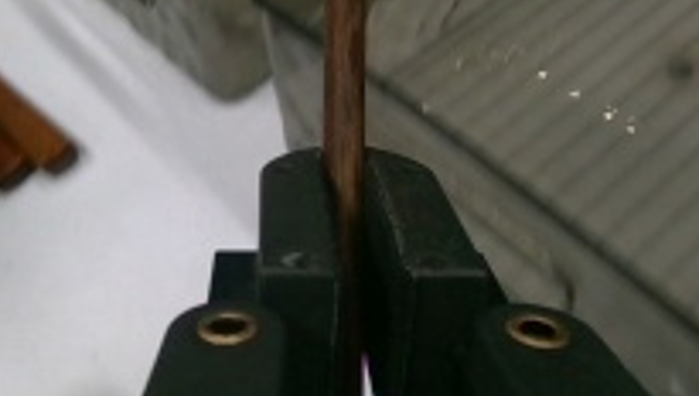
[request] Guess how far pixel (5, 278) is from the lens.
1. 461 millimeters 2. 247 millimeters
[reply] 2
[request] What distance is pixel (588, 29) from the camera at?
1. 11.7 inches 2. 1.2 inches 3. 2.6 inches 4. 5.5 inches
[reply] 1
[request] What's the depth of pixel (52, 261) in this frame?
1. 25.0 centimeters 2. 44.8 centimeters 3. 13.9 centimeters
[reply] 1
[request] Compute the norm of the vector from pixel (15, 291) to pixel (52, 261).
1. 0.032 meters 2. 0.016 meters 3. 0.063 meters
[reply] 2
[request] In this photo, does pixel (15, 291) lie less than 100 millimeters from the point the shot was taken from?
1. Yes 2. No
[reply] 2
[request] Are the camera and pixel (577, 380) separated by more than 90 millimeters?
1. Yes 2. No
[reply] 2
